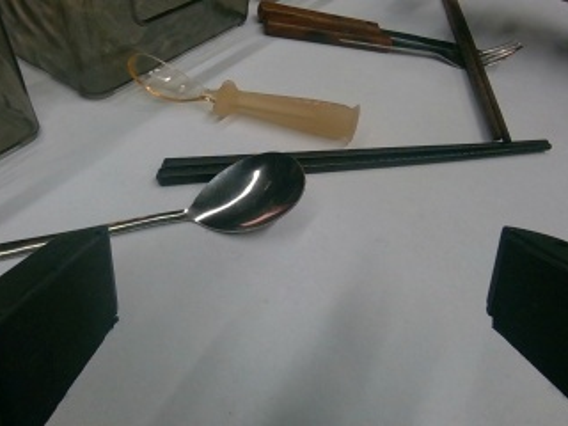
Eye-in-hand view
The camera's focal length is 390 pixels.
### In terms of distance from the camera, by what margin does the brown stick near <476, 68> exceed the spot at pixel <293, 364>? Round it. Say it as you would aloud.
sixteen centimetres

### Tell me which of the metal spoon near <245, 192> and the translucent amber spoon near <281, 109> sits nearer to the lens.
the metal spoon

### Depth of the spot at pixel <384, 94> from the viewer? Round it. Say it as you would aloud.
twenty-six centimetres

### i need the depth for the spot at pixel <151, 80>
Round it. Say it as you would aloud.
twenty-two centimetres

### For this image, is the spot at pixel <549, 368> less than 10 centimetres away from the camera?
yes

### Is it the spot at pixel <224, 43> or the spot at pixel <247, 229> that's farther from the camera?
the spot at pixel <224, 43>

